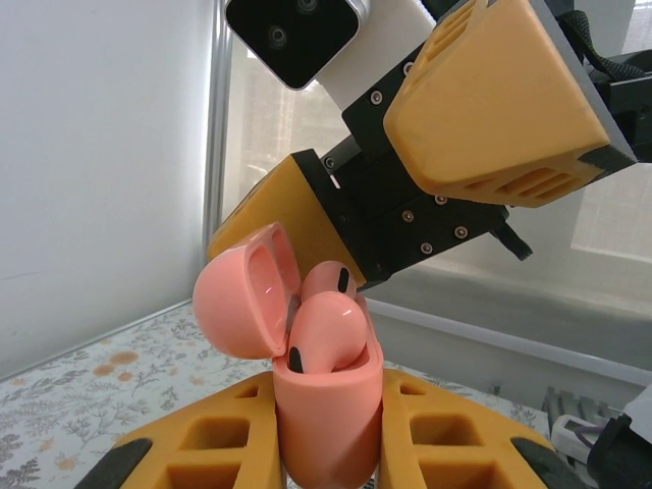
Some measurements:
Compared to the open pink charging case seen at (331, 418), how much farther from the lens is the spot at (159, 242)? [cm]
76.6

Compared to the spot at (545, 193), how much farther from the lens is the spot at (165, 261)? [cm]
76.2

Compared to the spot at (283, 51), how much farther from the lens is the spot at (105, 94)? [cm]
50.6

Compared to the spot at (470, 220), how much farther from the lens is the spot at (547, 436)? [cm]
42.4

